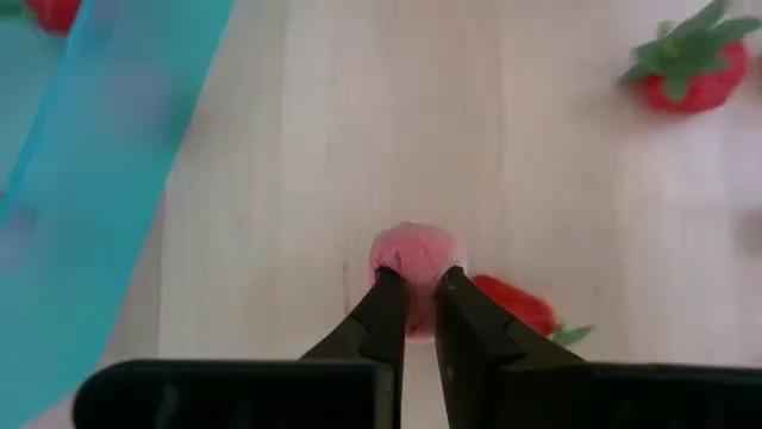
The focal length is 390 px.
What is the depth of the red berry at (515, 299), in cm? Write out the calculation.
Actual span ≈ 3.3 cm
Edge pixels: (479, 275), (555, 326)
Span in the image = √((555 - 479)² + (326 - 275)²) = 92 px
Depth = focal length × actual span / span in the image = 390 × 3.3 / 92 = 14.0 cm
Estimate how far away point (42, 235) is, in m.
0.105
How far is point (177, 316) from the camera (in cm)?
15.4
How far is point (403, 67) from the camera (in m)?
0.166
